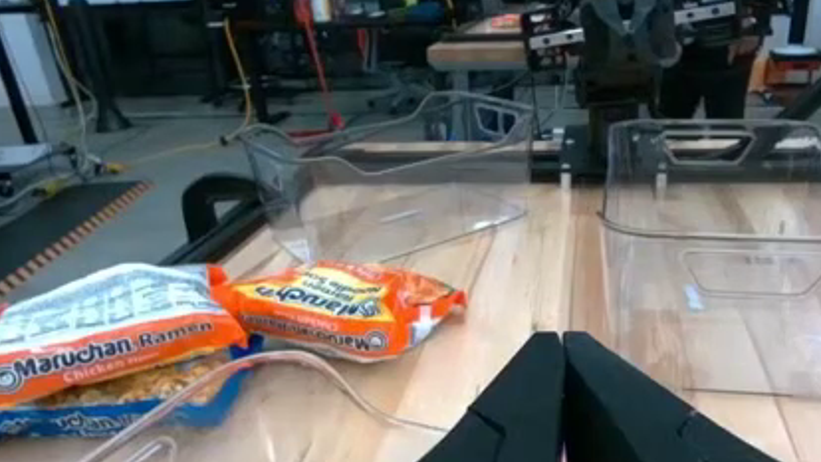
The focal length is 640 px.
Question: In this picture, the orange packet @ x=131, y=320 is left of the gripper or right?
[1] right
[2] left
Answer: 2

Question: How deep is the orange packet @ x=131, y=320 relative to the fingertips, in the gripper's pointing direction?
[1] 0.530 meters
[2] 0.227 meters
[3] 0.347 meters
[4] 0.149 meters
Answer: 2

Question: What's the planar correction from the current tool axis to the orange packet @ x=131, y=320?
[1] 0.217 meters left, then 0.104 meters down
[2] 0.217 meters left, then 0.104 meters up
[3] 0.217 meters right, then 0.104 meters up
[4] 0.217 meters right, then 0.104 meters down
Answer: 1

